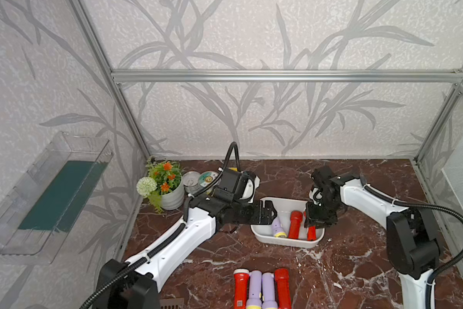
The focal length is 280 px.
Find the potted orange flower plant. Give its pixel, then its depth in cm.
(163, 186), 96.9 cm
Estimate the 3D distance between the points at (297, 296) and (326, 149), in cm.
64.6
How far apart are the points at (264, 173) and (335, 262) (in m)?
0.46
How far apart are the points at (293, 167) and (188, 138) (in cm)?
46.0
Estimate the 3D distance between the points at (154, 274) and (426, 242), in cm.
51.3
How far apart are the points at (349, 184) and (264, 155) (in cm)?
60.4
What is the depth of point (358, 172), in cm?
120.1
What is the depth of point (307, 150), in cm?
125.4
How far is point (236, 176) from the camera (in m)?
0.66
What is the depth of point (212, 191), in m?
0.68
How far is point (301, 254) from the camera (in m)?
0.96
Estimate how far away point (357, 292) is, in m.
0.88
